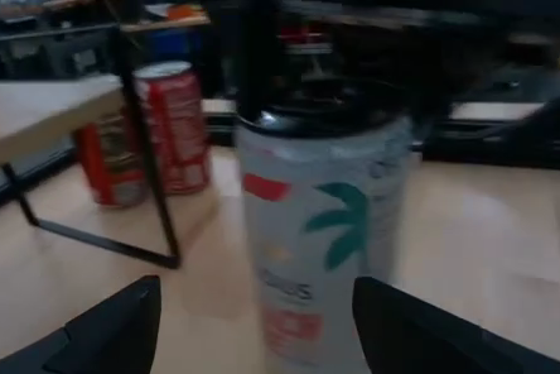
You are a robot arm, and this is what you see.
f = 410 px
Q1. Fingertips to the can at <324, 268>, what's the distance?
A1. 42 millimetres.

